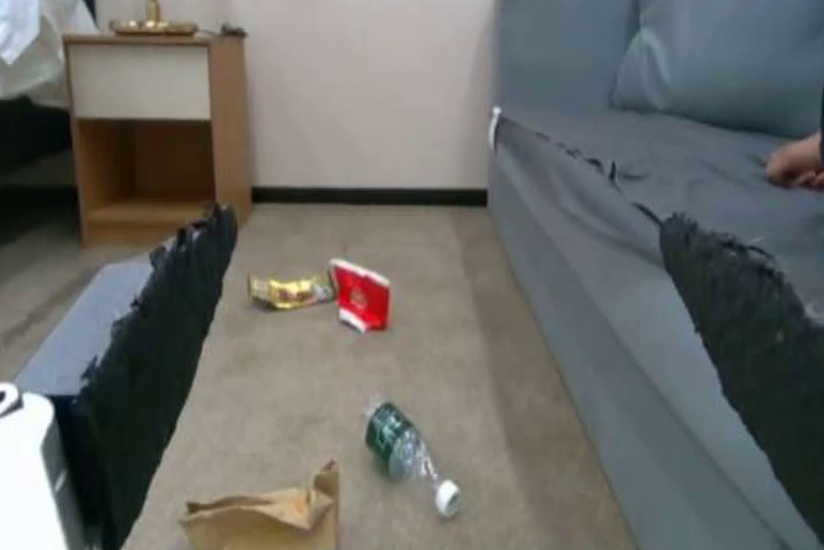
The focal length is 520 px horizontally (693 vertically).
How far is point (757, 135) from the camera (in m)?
1.11
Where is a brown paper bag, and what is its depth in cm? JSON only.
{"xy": [289, 523], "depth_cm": 59.6}
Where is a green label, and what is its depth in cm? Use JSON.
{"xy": [390, 422], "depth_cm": 73.7}
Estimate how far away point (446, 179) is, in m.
1.85
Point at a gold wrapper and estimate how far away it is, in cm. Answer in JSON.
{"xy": [307, 292], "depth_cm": 122.0}
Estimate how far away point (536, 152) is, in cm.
107.9
